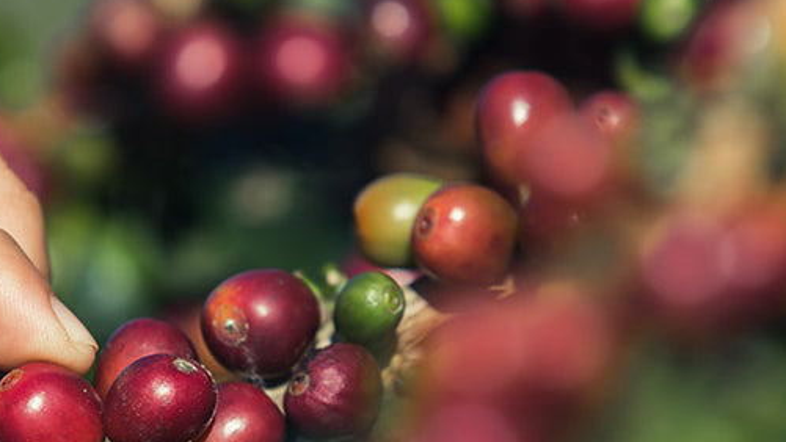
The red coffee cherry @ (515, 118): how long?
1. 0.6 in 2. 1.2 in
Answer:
1.
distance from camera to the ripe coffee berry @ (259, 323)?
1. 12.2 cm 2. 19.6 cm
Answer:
2.
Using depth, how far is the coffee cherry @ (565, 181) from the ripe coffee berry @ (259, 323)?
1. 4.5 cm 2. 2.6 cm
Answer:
1.
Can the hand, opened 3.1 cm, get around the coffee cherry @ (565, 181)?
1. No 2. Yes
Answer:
2.
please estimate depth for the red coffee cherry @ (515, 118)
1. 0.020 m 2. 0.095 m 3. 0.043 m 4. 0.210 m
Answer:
4.
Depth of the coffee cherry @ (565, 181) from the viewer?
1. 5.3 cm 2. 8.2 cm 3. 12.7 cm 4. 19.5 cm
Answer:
4.
